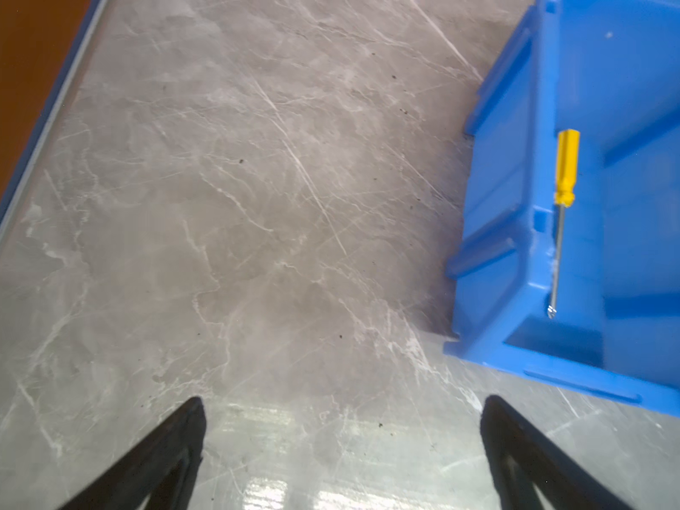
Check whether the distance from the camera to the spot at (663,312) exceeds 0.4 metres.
no
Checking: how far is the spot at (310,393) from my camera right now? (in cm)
About 22.1 centimetres from the camera.
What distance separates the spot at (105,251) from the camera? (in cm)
Roughly 24.1 centimetres.
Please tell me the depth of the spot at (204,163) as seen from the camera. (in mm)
Depth: 261 millimetres.
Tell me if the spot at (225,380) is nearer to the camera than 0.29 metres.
yes
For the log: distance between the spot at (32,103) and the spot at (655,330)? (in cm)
Somewhere around 57.6 centimetres.
